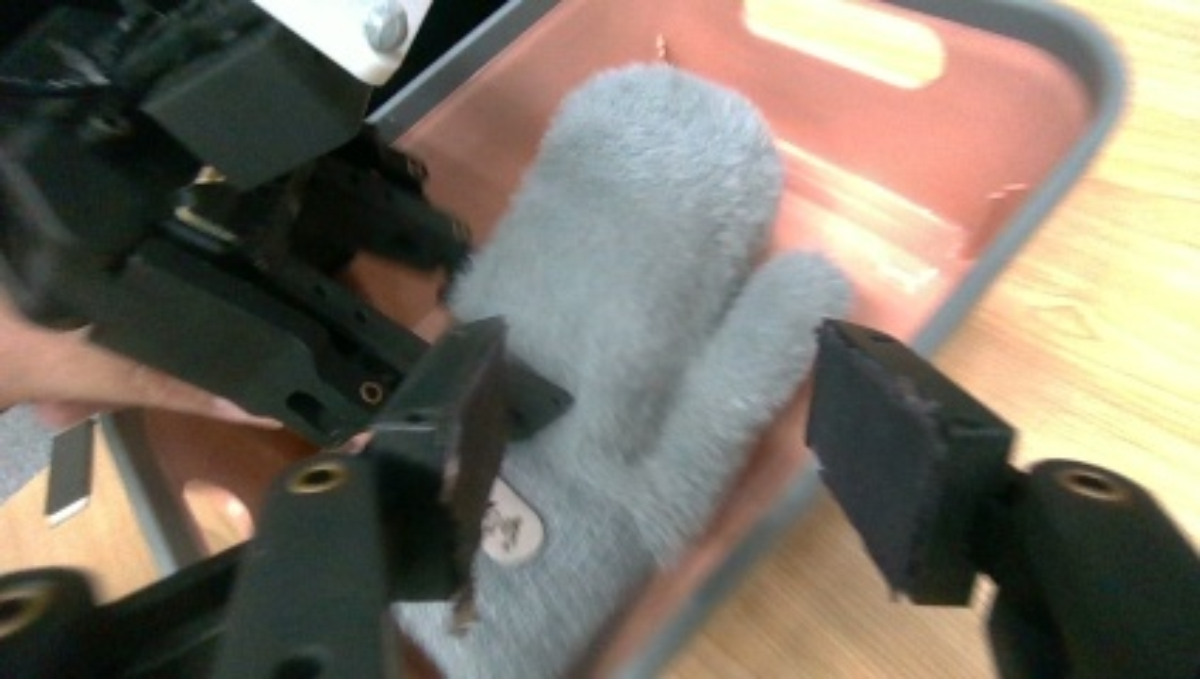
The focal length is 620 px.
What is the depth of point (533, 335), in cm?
17.9
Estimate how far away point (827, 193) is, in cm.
25.5
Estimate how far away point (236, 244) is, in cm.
12.3
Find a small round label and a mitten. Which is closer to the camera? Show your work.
Small round label: pixel (508, 524), depth ~ 16.1 cm
Mitten: pixel (638, 241), depth ~ 18.3 cm
Depths: 16.1 < 18.3
Closer: small round label
